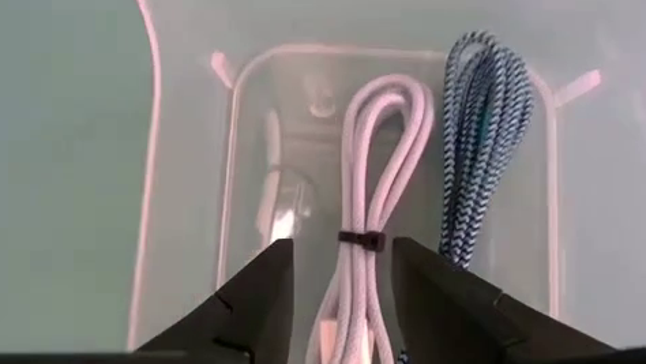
Pixel (517,126) — depth? Answer in cm.
=> 14.5
For the log: distance between pixel (517,126) and pixel (119,62)? Answer in cm.
=> 14.4
i need the depth for pixel (327,57)
Answer in cm.
=> 16.4
Guess how far pixel (205,131) is from the lens. Answer in cm.
=> 16.1
